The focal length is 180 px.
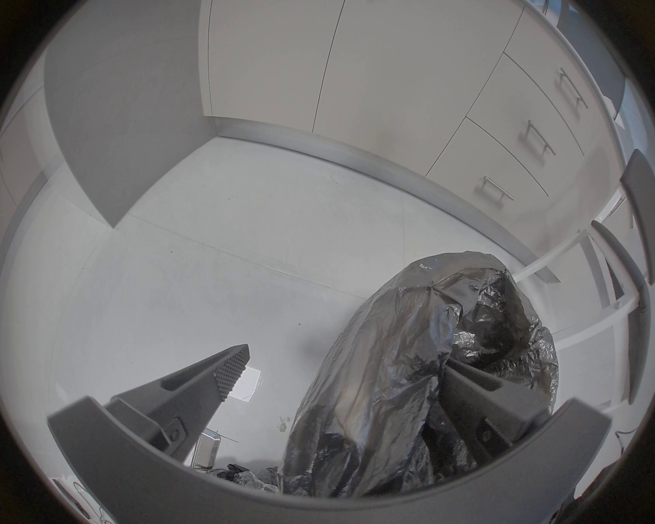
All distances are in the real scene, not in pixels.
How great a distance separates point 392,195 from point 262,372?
621mm

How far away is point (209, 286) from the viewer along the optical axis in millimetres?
295

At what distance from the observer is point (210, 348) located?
0.244 meters

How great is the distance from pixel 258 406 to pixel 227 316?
6.24 inches

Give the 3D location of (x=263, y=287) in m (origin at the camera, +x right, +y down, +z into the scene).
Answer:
(-0.118, 0.046, 0.322)

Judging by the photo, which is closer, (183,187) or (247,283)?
(247,283)

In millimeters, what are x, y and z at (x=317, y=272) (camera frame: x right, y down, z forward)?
(-19, 19, 363)

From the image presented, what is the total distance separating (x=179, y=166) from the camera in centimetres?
43.0

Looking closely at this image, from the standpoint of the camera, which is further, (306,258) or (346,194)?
(346,194)

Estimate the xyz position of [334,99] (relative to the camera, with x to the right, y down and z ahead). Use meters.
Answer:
(0.022, -0.436, 0.367)

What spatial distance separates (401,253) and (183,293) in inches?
19.94

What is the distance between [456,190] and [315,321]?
0.602m

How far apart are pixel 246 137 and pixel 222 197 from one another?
34.4 cm

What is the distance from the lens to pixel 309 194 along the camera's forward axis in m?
0.480

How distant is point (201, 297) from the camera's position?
0.280 meters

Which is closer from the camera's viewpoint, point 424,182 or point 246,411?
point 246,411

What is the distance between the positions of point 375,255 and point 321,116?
0.422m

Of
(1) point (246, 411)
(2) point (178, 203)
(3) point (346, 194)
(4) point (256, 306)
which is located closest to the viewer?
(1) point (246, 411)

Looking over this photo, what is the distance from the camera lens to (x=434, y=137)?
0.378 metres

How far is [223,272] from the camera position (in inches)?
12.40

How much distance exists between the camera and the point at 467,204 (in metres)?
0.537

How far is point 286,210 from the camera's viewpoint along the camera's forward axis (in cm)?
43.0

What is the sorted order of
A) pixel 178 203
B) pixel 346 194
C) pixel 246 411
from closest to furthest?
pixel 246 411 < pixel 178 203 < pixel 346 194
